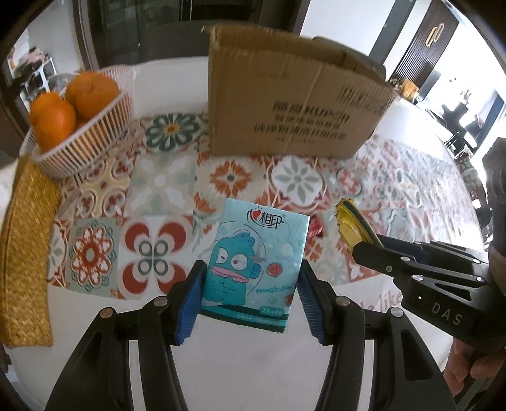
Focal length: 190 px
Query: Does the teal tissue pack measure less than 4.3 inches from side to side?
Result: yes
